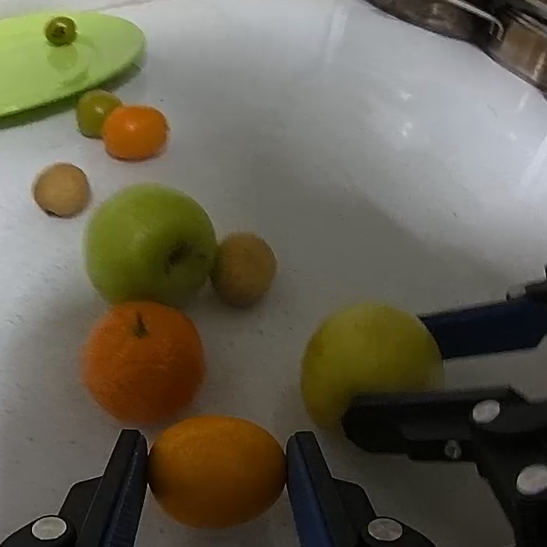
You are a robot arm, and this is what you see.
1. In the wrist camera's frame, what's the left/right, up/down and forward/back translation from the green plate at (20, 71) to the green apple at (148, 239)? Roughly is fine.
right: 0.14 m, down: 0.18 m, back: 0.15 m
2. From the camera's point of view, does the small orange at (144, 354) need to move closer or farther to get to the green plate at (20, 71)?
farther
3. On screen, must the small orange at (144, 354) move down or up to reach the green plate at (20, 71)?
up
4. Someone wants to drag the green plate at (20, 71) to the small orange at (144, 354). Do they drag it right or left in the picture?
right
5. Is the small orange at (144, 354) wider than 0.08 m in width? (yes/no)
no
